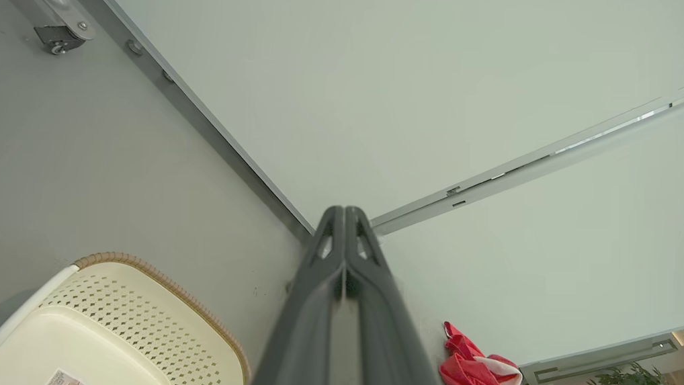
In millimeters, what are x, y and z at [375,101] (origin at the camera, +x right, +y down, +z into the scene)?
(75, -203, 738)

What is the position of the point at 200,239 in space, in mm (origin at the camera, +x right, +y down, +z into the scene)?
(-302, 100, 692)

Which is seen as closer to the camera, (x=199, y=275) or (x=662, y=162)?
(x=199, y=275)

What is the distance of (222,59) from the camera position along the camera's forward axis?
2.278 feet

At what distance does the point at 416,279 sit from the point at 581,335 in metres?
0.747

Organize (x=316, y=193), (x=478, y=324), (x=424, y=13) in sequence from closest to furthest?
(x=424, y=13) → (x=316, y=193) → (x=478, y=324)

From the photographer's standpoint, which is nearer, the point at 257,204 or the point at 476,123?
the point at 476,123

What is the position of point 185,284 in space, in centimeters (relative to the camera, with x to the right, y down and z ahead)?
(-29.8, 17.6, 61.3)

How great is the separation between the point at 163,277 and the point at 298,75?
0.488m

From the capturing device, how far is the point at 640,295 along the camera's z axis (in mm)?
1092

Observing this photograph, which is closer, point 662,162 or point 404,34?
point 404,34

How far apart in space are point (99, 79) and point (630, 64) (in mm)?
1073

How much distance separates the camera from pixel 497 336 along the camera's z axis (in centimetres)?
126.5

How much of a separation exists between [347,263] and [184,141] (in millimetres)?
796

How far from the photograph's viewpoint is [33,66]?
52.0 centimetres

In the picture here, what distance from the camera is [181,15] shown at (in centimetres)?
64.4

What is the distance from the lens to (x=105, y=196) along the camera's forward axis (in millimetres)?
547

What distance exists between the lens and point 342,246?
85mm

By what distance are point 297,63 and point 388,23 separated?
0.200 meters

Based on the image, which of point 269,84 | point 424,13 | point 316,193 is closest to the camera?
point 424,13

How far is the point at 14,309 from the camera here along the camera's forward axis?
1.259ft

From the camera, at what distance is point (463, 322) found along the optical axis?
3.997ft

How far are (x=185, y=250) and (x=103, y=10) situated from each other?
540 mm
